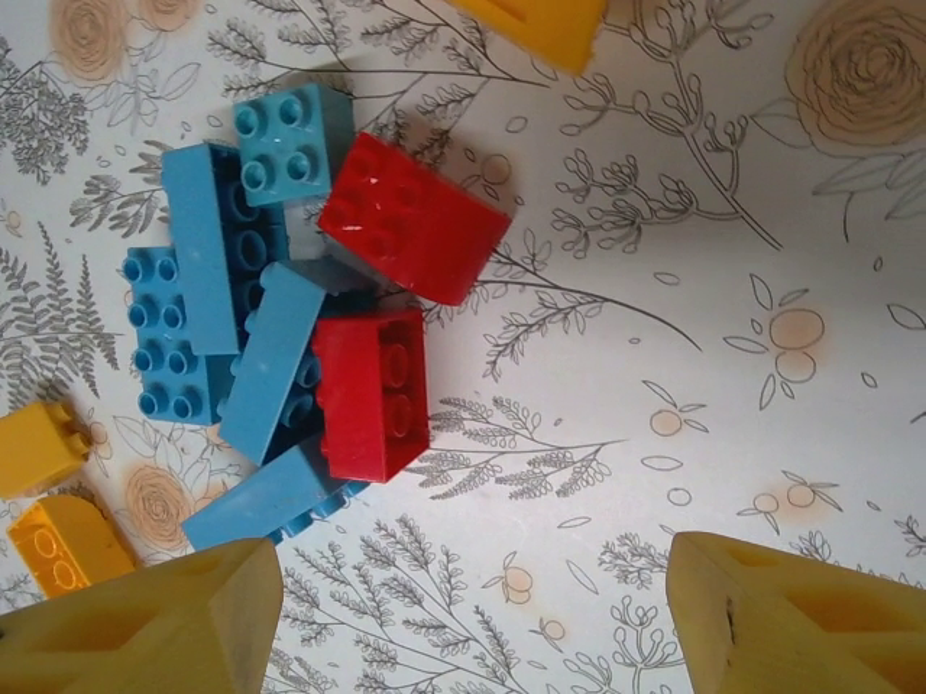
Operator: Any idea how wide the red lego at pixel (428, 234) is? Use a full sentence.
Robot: The red lego at pixel (428, 234) is roughly 3.2 cm across.
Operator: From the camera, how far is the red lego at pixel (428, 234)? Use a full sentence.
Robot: Looking through the camera, the red lego at pixel (428, 234) is about 15.9 cm away.
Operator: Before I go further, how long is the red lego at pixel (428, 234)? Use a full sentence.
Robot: The actual length of the red lego at pixel (428, 234) is close to 5.0 cm.
